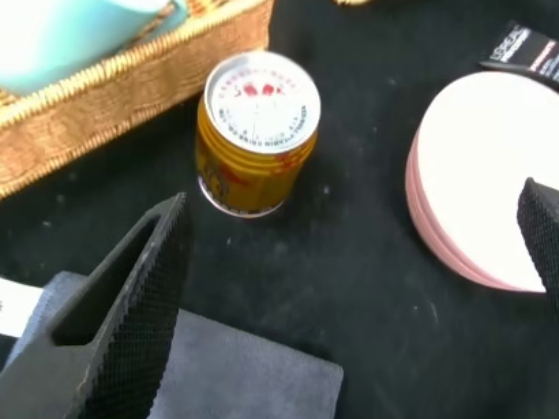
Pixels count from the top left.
width of the can at column 261, row 100: 6 centimetres.
the can at column 261, row 100 depth: 22 centimetres.
